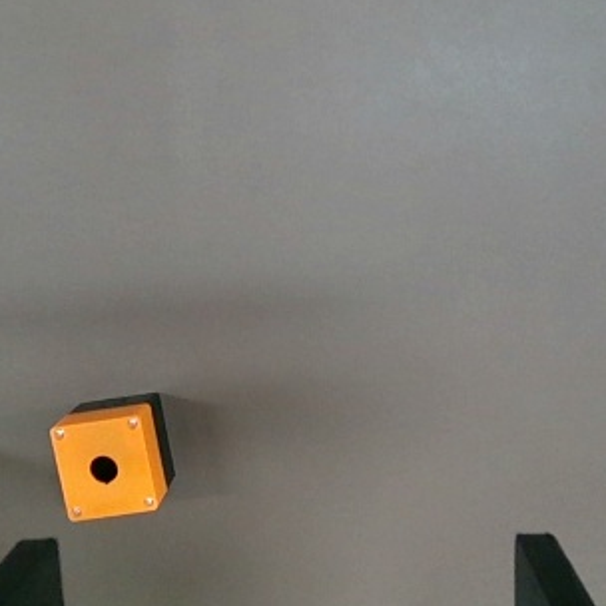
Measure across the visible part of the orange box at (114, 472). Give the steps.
Actual size: about 8.9 cm
Opposite edges: (103, 402), (122, 514)
Size in the image = sqrt((122 - 103)^2 + (514 - 402)^2) = 114 px
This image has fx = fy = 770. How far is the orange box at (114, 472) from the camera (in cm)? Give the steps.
Distance from the camera = focal length * actual size / size in the image = 770 * 8.9 / 114 = 60.1 cm
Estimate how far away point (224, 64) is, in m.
0.610
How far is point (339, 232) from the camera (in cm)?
62.6
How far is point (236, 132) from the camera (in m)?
0.617
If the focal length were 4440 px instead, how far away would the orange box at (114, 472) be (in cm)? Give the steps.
Distance from the camera = focal length * actual size / size in the image = 4440 * 8.9 / 114 = 346.6 cm
